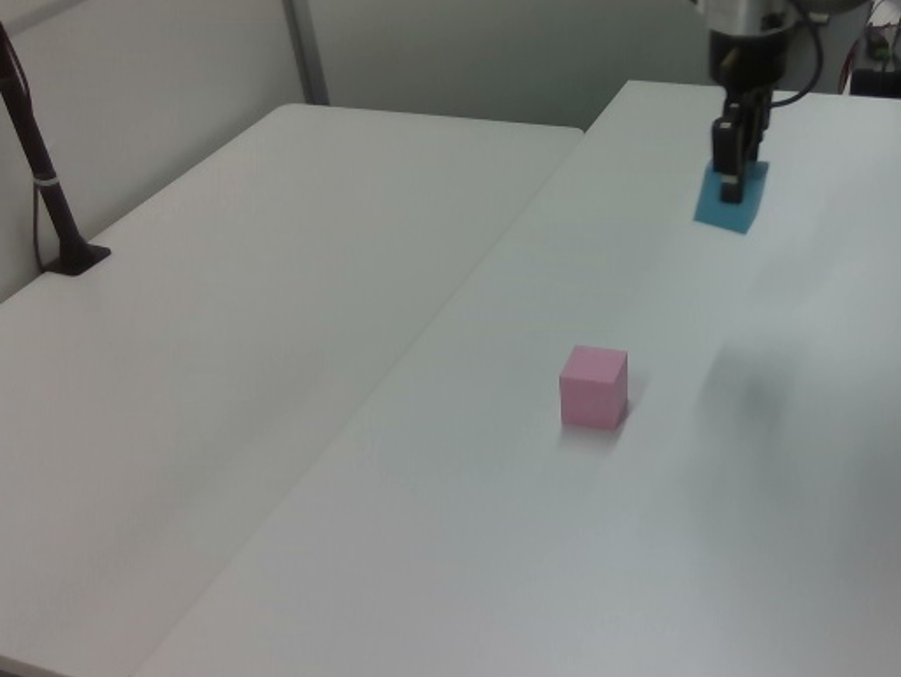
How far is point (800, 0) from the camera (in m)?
0.886
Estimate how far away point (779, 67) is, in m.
1.036
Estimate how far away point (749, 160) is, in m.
1.153
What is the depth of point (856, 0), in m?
0.873
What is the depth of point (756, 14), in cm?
98.7
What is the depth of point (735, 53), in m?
1.025
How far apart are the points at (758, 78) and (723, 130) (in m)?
0.059
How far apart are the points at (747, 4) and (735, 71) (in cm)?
6.8
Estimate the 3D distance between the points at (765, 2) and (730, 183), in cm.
19.0
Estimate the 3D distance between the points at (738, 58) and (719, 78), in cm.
3.1
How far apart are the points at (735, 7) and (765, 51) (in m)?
0.054
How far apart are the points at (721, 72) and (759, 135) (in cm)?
11.0
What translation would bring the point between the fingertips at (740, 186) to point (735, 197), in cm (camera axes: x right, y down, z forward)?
-1.1, 1.7, -3.4
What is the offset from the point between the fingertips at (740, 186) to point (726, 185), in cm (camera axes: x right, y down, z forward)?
-2.1, 0.5, -3.9
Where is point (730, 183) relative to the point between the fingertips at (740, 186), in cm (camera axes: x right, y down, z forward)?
-1.8, 0.4, -4.2
